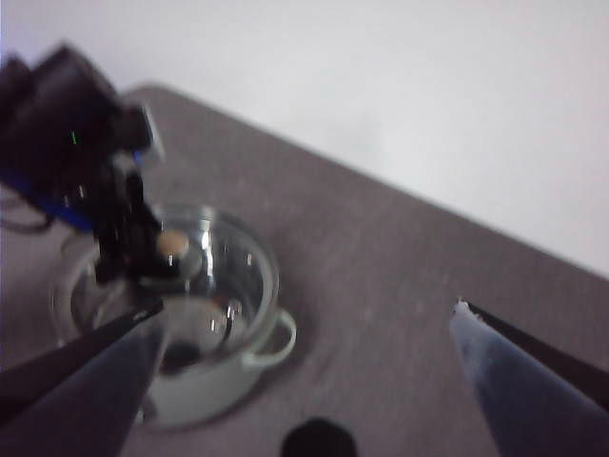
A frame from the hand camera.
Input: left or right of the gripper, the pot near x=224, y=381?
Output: left
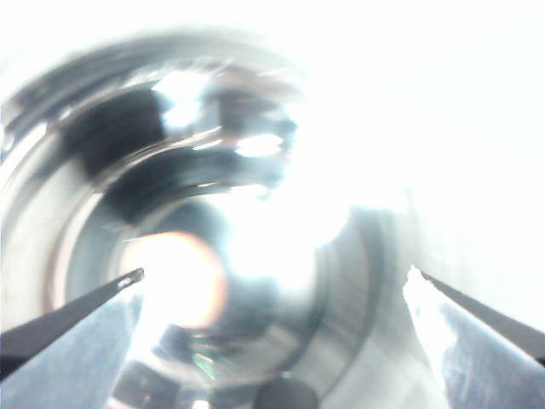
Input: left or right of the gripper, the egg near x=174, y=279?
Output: left
